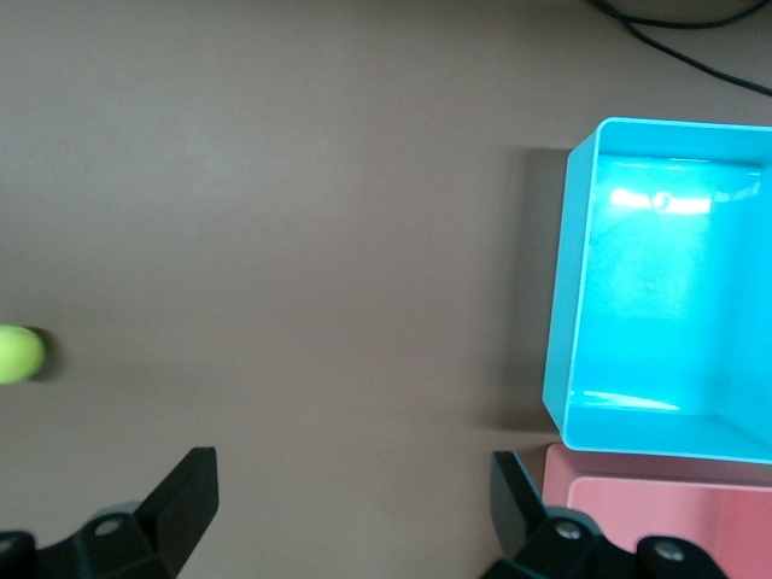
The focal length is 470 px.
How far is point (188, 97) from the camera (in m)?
0.526
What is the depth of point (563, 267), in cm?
50.7
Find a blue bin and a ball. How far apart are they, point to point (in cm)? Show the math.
Blue bin: pixel (567, 303), depth ≈ 48.6 cm
Ball: pixel (16, 354), depth ≈ 51.9 cm
Gap across the image ≈ 60.8 cm
Depth gap = 51.9 - 48.6 = 3.3 cm
Straight-line distance = √(gap across the image² + depth gap²) = √(60.8² + 3.3²) = 60.9 cm
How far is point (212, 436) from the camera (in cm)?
57.0
